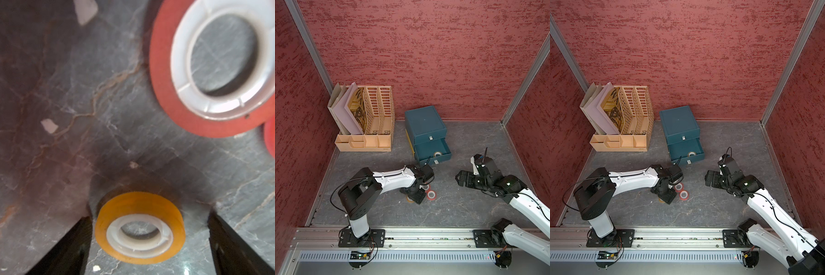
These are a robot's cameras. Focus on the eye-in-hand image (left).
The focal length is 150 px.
Aligning the claw with the orange roll at (x=138, y=209) in the end effector's frame takes 0.6 cm to the left and 1.8 cm up.
